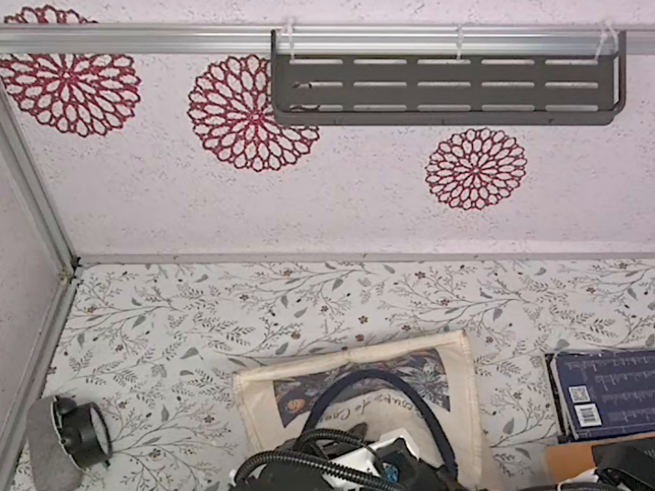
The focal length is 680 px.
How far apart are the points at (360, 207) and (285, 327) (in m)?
0.255
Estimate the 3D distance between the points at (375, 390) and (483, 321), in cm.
39.5
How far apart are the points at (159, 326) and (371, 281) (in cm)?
37.3
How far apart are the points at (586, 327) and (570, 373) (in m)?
0.167
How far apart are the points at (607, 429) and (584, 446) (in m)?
0.051
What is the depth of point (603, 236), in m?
1.259
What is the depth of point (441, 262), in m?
1.238
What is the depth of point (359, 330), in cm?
114.0
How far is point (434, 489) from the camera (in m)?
0.734
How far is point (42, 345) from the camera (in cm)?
117.7
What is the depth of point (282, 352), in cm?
110.8
